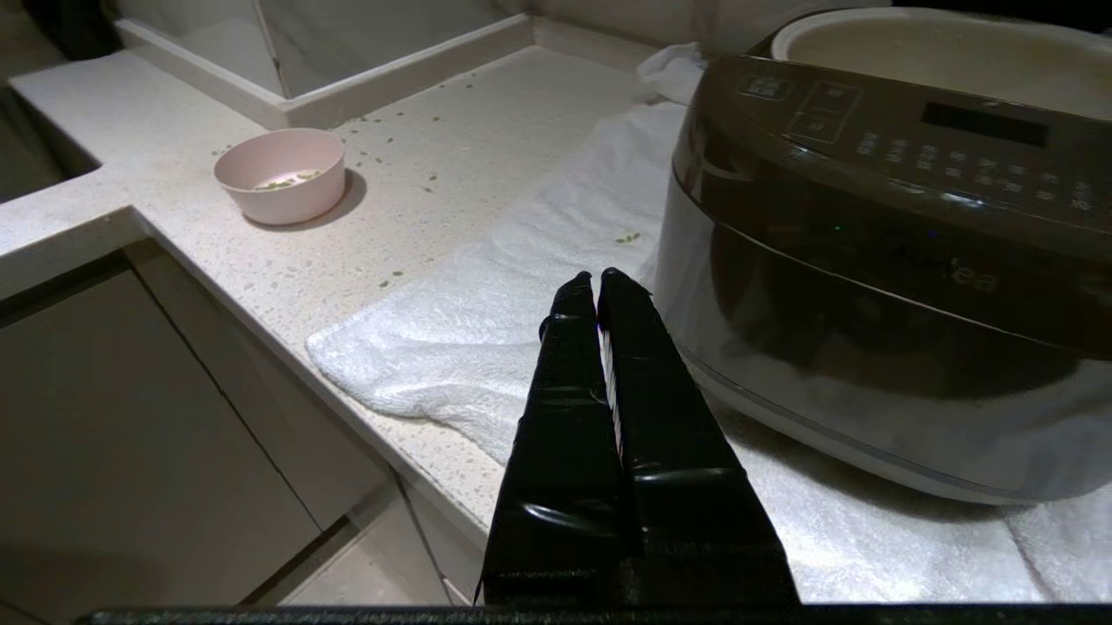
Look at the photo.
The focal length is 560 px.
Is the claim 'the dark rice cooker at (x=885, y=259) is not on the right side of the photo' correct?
No.
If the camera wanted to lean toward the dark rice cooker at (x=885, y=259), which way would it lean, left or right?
Right.
